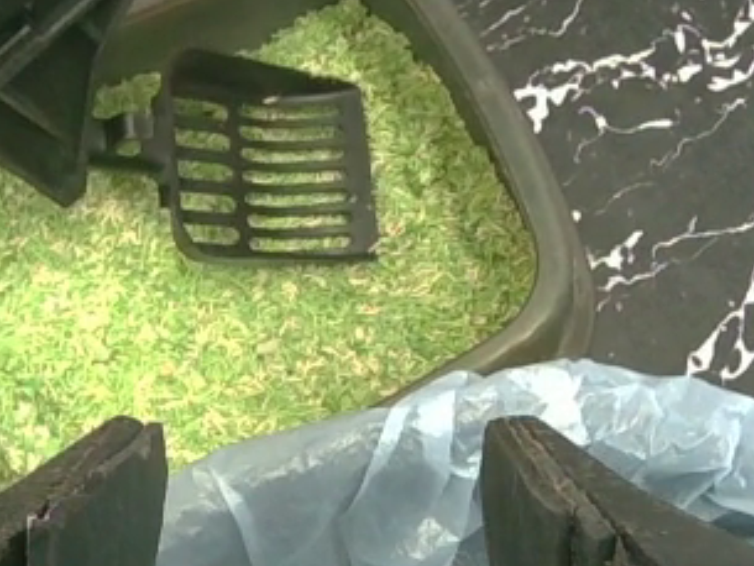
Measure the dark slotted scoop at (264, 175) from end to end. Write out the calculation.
Physical span ≈ 9.3 cm
Edges: (264, 63), (264, 258)
Span in the image = 258 - 63 = 195 px
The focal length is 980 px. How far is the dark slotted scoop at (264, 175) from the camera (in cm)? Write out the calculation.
Distance = focal length * physical span / span in the image = 980 * 9.3 / 195 = 46.7 cm
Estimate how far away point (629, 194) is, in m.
0.520
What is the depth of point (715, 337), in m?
0.499
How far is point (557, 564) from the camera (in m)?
0.088
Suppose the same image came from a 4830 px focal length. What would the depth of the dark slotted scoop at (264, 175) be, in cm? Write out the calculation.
Distance = focal length * physical span / span in the image = 4830 * 9.3 / 195 = 230.4 cm
